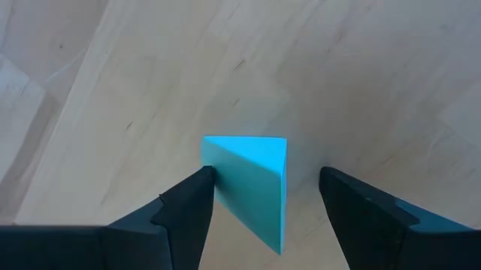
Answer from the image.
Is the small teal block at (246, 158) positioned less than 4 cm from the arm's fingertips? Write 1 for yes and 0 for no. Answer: 1
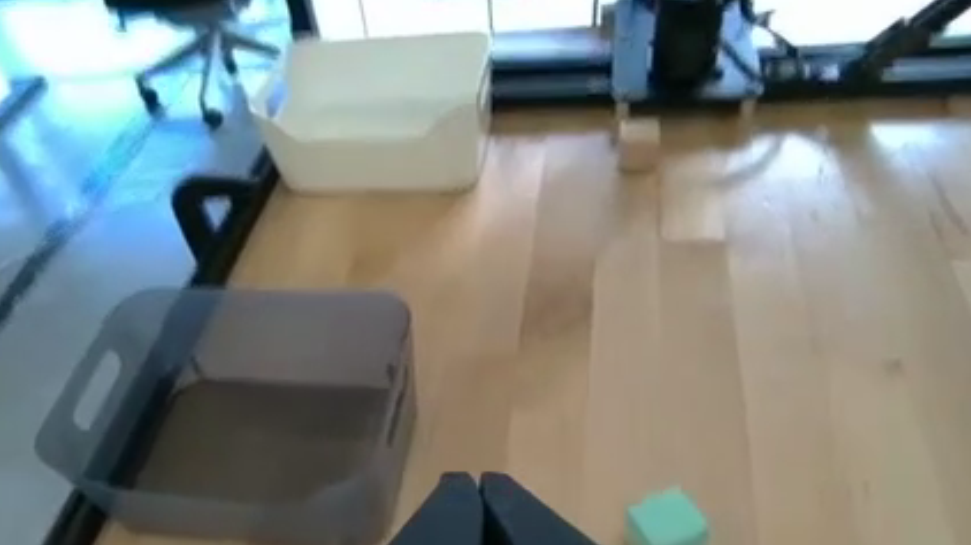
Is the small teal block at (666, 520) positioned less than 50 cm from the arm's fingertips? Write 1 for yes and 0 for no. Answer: 1
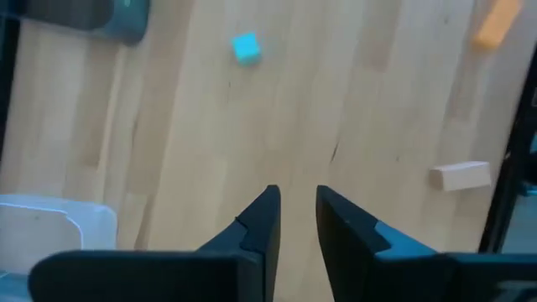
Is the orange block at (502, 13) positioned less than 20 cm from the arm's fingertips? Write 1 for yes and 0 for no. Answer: 0
